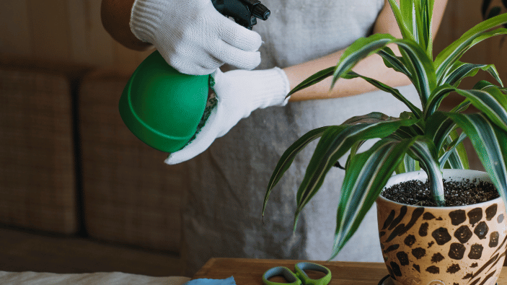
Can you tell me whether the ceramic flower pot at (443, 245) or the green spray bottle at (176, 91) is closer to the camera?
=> ceramic flower pot
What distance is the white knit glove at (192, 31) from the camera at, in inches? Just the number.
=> 43.7
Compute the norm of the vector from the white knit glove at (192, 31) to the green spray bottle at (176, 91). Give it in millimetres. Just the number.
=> 89
